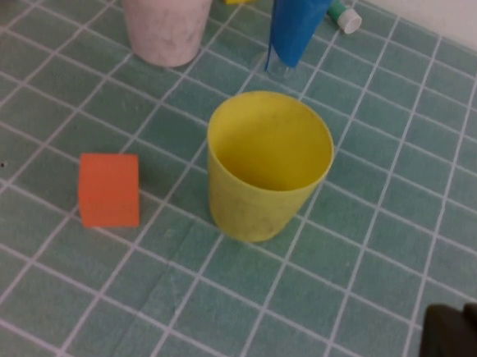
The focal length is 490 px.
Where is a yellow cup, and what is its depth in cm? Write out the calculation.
Position in the image: (268, 163)
Endpoints: (269, 92), (273, 236)
Size in the image = √((273 − 269)² + (236 − 92)²) = 144 px
Actual size ≈ 9.9 cm
Distance from the camera = focal length × actual size / size in the image = 490 × 9.9 / 144 = 33.7 cm
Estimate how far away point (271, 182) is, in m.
0.378
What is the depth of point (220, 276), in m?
0.338
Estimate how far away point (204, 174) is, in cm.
38.1
